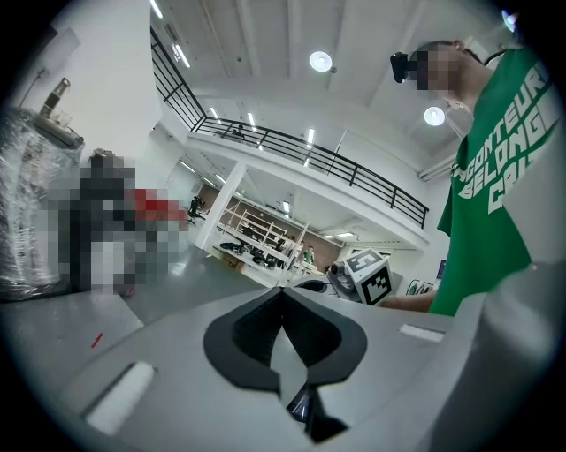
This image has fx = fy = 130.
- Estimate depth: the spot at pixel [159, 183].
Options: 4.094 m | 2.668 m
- 4.094 m
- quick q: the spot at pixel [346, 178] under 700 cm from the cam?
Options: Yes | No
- Yes
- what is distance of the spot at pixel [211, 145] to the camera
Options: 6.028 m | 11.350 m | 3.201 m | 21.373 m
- 3.201 m
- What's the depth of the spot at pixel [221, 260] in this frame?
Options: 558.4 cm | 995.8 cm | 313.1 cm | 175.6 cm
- 313.1 cm
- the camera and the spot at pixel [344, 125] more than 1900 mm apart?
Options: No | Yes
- Yes
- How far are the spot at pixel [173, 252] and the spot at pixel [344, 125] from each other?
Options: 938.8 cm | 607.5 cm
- 607.5 cm
